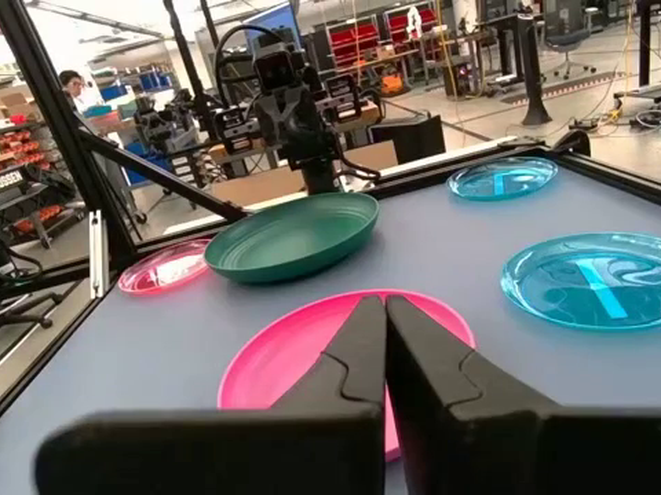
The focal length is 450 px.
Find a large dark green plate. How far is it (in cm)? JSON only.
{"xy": [296, 238], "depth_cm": 67.4}
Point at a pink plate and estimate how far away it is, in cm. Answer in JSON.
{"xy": [277, 356], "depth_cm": 40.3}
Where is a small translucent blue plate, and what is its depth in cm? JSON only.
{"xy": [607, 281], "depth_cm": 38.6}
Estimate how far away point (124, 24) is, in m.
3.765
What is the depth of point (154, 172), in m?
0.759
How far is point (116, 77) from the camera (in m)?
3.907
